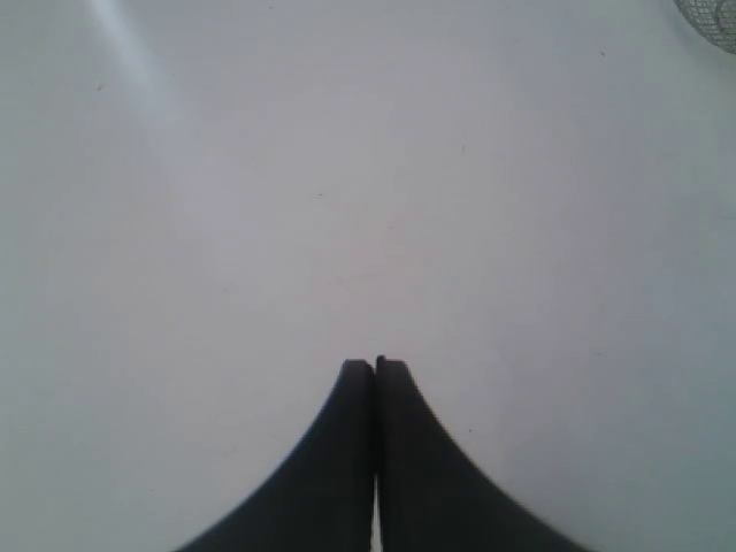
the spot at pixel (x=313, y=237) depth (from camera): 31 cm
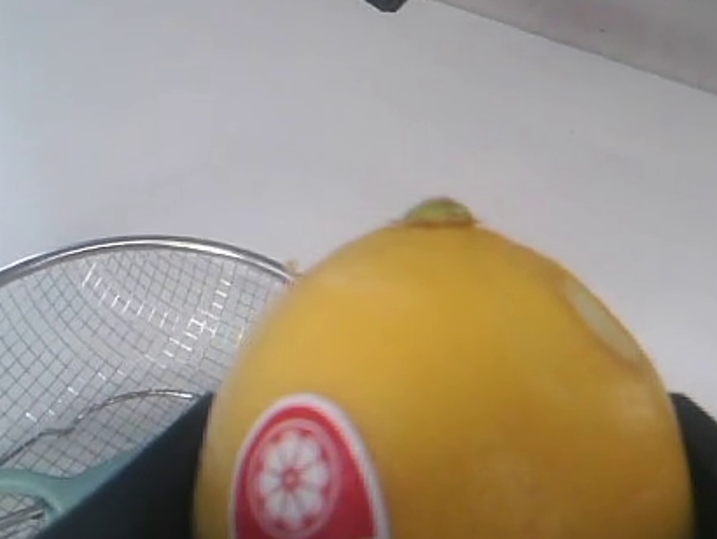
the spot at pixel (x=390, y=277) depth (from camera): 9 cm
